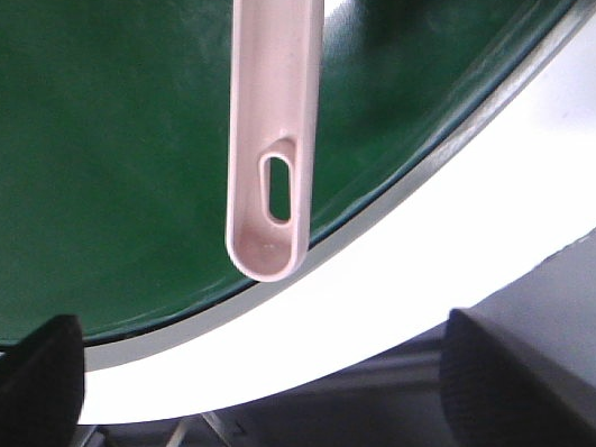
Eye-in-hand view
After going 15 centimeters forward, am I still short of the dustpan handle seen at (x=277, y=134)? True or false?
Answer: False.
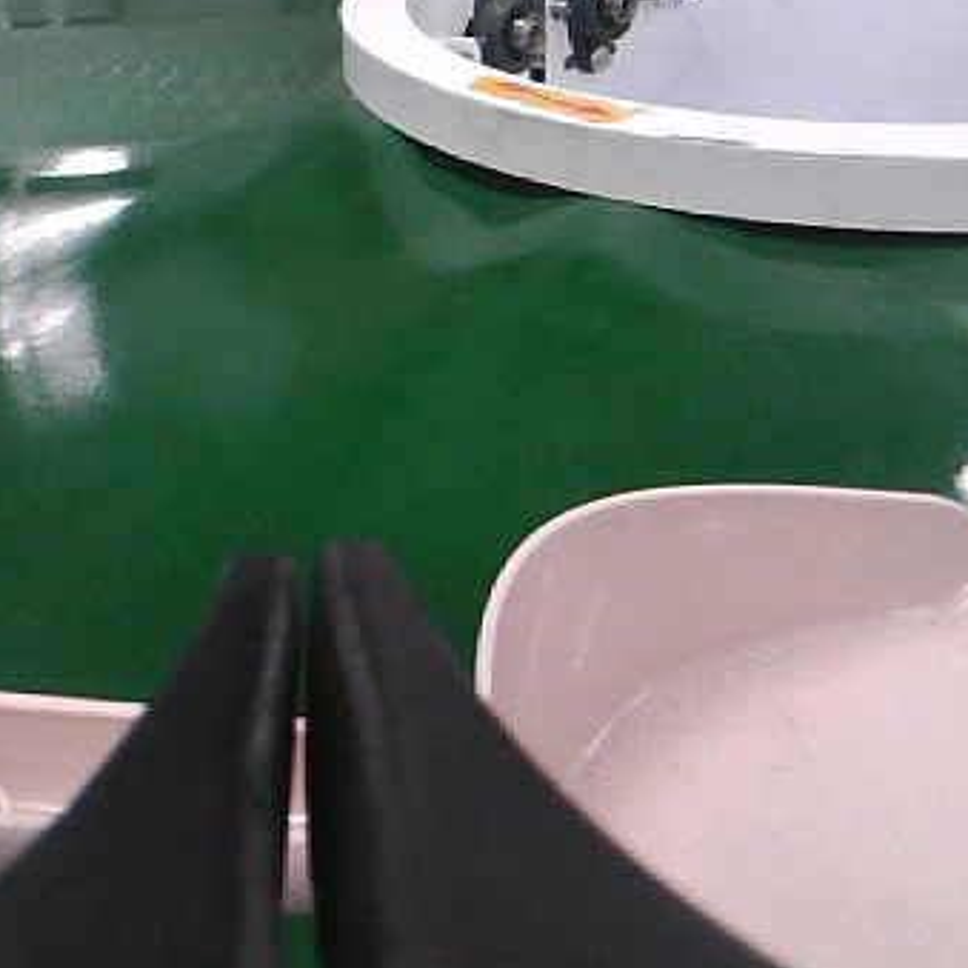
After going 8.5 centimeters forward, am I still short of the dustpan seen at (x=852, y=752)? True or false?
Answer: True.
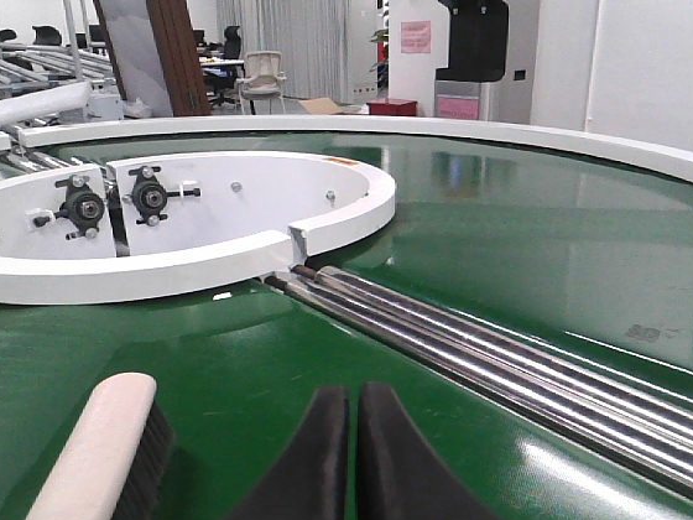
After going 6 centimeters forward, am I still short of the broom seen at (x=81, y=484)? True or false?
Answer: True.
